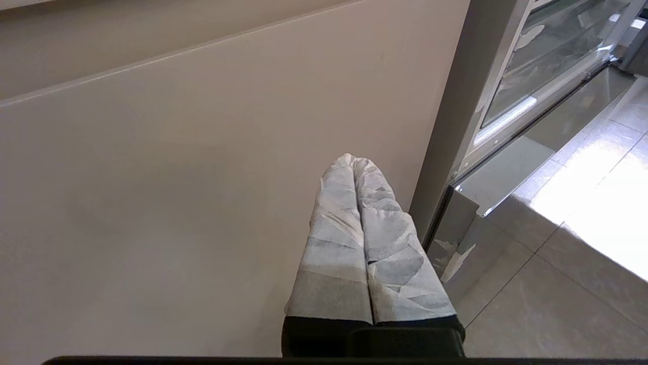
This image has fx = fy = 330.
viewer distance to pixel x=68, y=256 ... 191 millimetres
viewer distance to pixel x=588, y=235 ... 1225 millimetres
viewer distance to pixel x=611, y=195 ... 1347 millimetres
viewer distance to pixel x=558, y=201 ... 1321 millimetres
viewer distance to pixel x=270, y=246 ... 313 millimetres
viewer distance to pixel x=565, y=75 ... 577 millimetres
